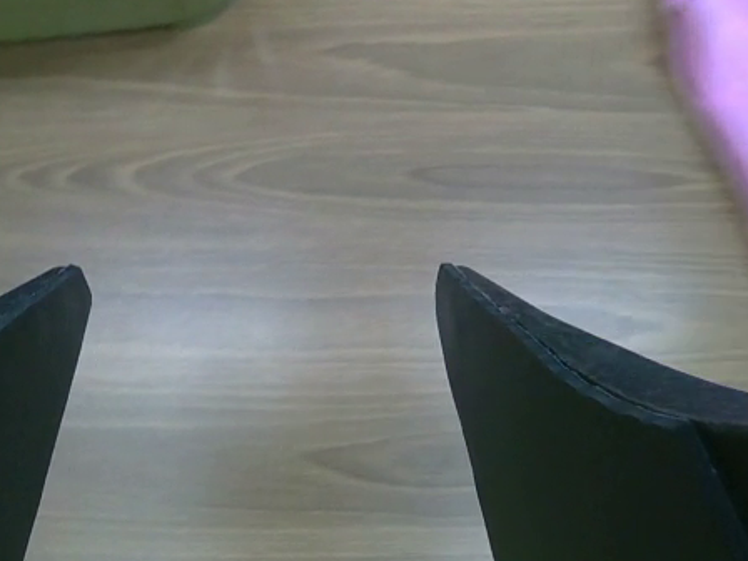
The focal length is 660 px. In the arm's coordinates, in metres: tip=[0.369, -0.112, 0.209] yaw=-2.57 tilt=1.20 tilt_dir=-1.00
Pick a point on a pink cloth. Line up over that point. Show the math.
Pink cloth: pixel (740, 2)
Spot straight below the gripper: (277, 356)
Gap right in the picture ≈ 0.270 m
Gap up in the picture ≈ 0.196 m
Picture right, in the arm's axes = (cos(yaw), sin(yaw)) = (cos(-2.57), sin(-2.57)) = (-0.841, -0.541)
Picture up, in the arm's axes = (-sin(yaw), cos(yaw)) = (0.541, -0.841)
Move = gap right × picture right + gap up × picture up = 0.270 × (-0.841, -0.541) + 0.196 × (0.541, -0.841) = (-0.121, -0.311) m
New position = tip + move = (0.369, -0.112) + (-0.121, -0.311) = (0.248, -0.423) m
Length of the move = √((-0.121)² + (-0.311)²) = 0.334 m
Lined up already (within 0.02 m)? 0.334 ≥ 0.02, so no
